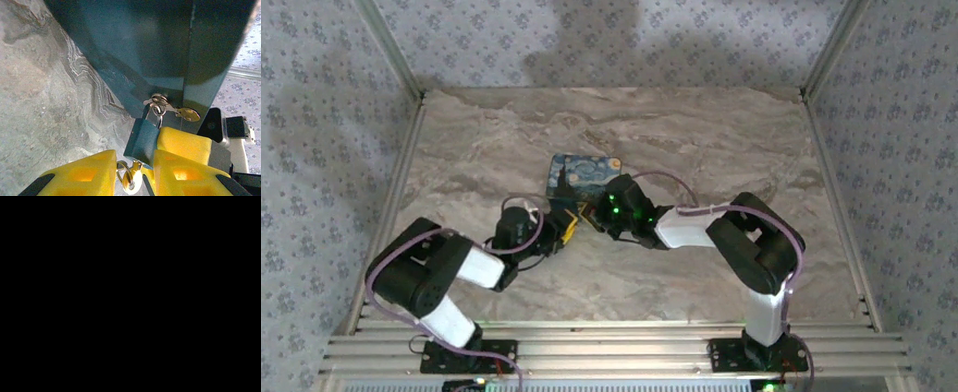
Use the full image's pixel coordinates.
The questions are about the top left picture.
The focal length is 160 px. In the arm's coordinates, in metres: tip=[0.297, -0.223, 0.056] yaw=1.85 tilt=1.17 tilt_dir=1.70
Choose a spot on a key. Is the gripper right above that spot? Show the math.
Key: pixel (132, 186)
Going straight down, the gripper lands at: (76, 136)
Gap right in the picture ≈ -0.006 m (measured parallel to the ground, though from here the point appears right of the landing spot)
Gap up in the picture ≈ -0.020 m
Picture right, in the arm's axes = (cos(yaw), sin(yaw)) = (cos(1.85), sin(1.85)) = (-0.276, 0.961)
Picture up, in the arm's axes = (-sin(yaw), cos(yaw)) = (-0.961, -0.276)
Move = gap right × picture right + gap up × picture up = -0.006 × (-0.276, 0.961) + (-0.020) × (-0.961, -0.276) = (0.021, 0.000) m
Goal = tip + move = (0.297, -0.223) + (0.021, 0.000) = (0.318, -0.223) m
Distance to move = √(0.021² + 0.000²) = 0.021 m
Lined up (within 0.02 m)? 0.021 ≥ 0.02, so no
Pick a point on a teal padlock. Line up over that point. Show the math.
Teal padlock: pixel (142, 140)
Going straight down, the gripper lands at: (76, 136)
Gap right in the picture ≈ 0.013 m
Gap up in the picture ≈ 0.001 m
Picture right, in the arm's axes = (cos(yaw), sin(yaw)) = (cos(1.85), sin(1.85)) = (-0.276, 0.961)
Picture up, in the arm's axes = (-sin(yaw), cos(yaw)) = (-0.961, -0.276)
Move = gap right × picture right + gap up × picture up = 0.013 × (-0.276, 0.961) + 0.001 × (-0.961, -0.276) = (-0.005, 0.012) m
Goal = tip + move = (0.297, -0.223) + (-0.005, 0.012) = (0.292, -0.211) m
Distance to move = √((-0.005)² + 0.012²) = 0.013 m
Lined up to begin with (within 0.02 m)? 0.013 < 0.02, so yes
